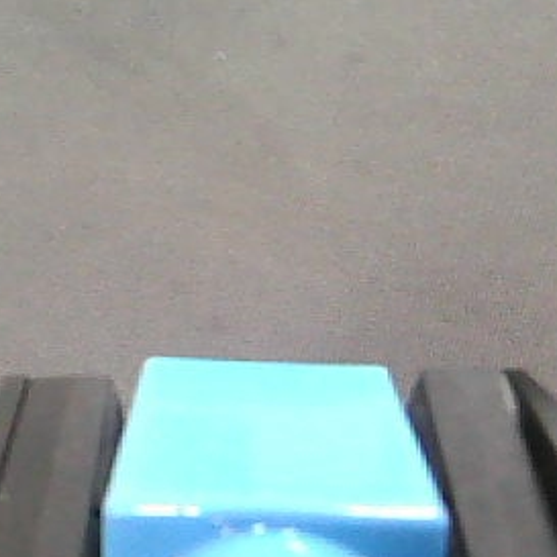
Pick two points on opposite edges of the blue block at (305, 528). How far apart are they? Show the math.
Physical size ≈ 3.0 cm
Edges: (103, 528), (447, 528)
Size in pixels = 447 − 103 = 344 px
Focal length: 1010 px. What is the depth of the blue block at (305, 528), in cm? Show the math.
Depth = focal length × physical size ÷ size in pixels = 1010 × 3.0 ÷ 344 = 8.8 cm
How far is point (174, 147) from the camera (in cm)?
61.7
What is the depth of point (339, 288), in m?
0.55
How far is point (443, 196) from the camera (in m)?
0.59
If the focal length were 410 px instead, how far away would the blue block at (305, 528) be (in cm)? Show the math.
Depth = focal length × physical size ÷ size in pixels = 410 × 3.0 ÷ 344 = 3.6 cm
